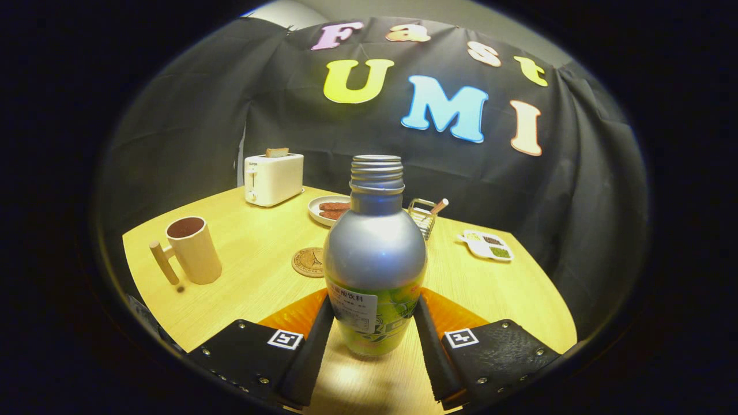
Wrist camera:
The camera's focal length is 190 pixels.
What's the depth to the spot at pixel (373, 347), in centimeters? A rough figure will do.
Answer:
12 centimeters
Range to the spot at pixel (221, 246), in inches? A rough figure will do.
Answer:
13 inches
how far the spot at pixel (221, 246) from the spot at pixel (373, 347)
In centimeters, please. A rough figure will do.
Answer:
42 centimeters
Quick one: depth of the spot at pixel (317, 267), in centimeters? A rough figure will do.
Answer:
33 centimeters
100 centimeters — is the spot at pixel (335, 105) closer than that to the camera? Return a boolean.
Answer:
true
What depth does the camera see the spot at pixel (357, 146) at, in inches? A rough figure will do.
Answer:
29 inches
